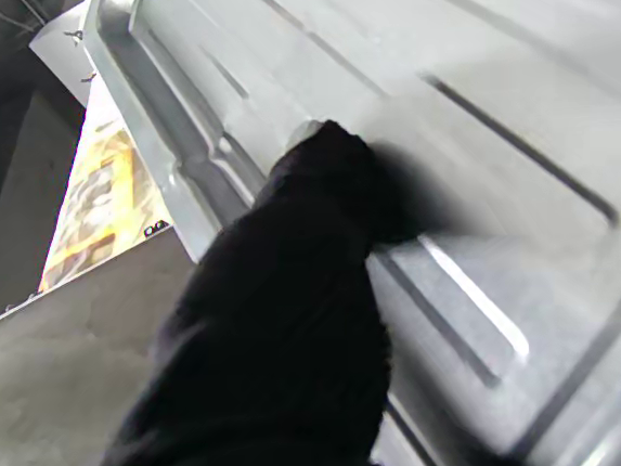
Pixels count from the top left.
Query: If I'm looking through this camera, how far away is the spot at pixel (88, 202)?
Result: about 6.0 feet
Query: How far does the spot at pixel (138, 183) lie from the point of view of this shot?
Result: about 5.9 feet
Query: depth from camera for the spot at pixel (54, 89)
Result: about 17.8 feet
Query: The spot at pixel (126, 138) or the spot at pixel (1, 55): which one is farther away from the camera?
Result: the spot at pixel (1, 55)
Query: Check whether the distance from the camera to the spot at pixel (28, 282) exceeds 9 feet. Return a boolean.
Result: true
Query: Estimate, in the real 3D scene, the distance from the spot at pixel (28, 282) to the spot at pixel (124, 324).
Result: about 10.8 feet
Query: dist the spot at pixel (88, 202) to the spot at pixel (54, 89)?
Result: about 13.2 feet
